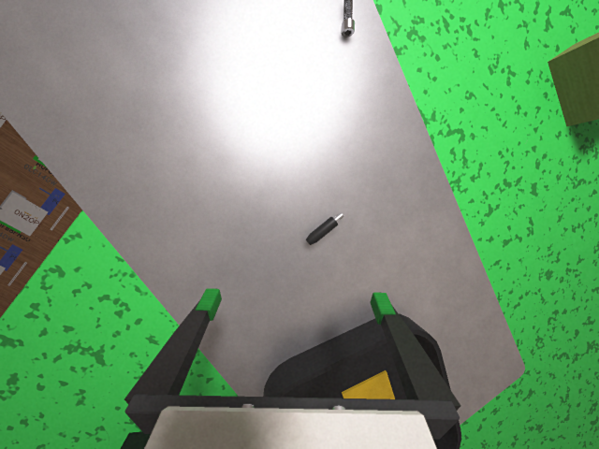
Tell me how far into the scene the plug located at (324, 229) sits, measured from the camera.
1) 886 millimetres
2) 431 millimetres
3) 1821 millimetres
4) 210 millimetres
4
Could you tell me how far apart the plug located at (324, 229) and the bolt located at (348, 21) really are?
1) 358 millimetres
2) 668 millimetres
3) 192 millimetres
3
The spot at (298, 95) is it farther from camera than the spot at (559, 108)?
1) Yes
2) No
2
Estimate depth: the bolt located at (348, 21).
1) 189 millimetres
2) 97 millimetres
1
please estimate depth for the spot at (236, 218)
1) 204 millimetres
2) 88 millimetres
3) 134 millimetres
1
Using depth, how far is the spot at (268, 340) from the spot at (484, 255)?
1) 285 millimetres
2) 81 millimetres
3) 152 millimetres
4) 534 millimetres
1
